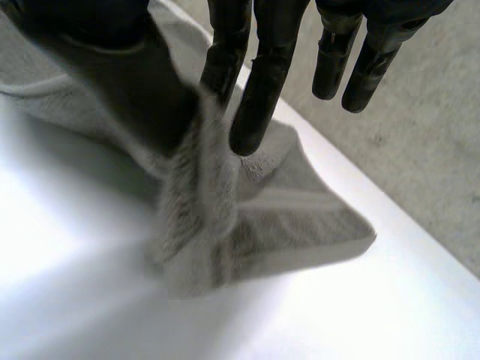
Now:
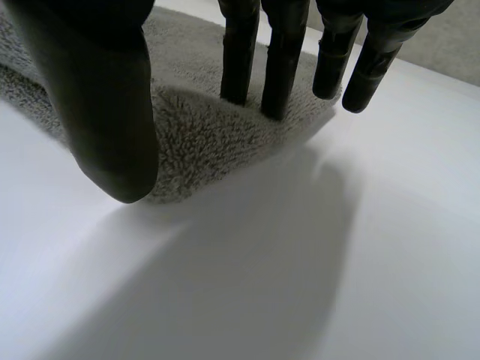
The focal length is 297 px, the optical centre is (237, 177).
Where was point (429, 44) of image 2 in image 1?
[395, 175]
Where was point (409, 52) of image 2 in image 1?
[377, 174]
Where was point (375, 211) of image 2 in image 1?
[240, 321]
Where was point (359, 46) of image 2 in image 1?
[337, 151]
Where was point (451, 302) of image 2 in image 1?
out of view
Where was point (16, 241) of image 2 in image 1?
out of view
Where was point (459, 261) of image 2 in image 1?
out of view
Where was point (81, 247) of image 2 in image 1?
out of view
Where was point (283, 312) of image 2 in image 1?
out of view
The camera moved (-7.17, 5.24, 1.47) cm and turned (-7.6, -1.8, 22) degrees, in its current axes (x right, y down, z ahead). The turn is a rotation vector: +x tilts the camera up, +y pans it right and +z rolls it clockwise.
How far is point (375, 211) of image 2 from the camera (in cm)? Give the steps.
Same point in image 1: (240, 321)
Lens distortion: small
With the camera's turn undone = (240, 321) rotated by (7.6, 1.8, -22) degrees = (293, 264)
Shift in x = 293 - 375 = -82 px
Pixels from centre = 293 - 237 = 56 px
Depth = (focal length · move right - pixels from centre · move ahead) / shift = (297 · (-7.17) - 56 · 1.47) / (-82) = (-2129.49 - 82.32) / (-82) = -2211.81 / (-82) = 27.0 cm
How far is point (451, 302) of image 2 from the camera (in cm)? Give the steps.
Same point in image 1: out of view, so can't triangulate
Depth ≈ 22.0 cm
